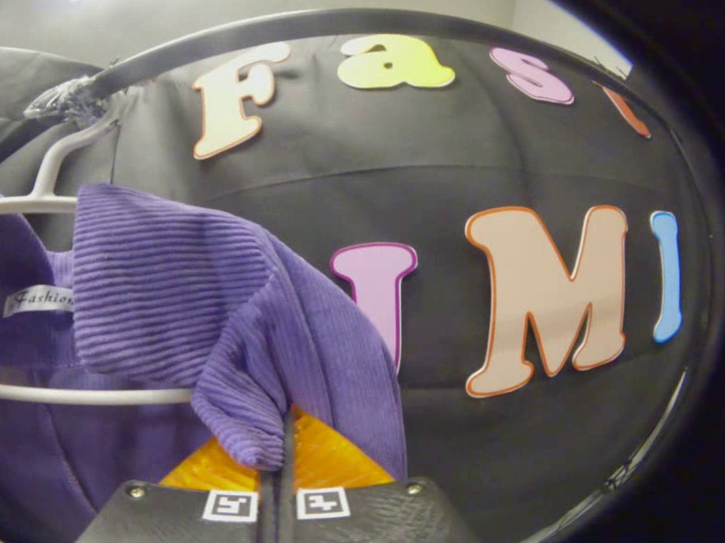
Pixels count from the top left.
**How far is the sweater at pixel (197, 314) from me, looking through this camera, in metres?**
0.104 metres

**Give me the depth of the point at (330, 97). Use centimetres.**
48.6 centimetres

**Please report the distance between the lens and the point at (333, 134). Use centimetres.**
46.6 centimetres

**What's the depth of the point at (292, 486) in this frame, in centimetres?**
6.7 centimetres

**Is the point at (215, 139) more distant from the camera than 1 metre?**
no

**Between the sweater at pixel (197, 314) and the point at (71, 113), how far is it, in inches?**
5.6 inches

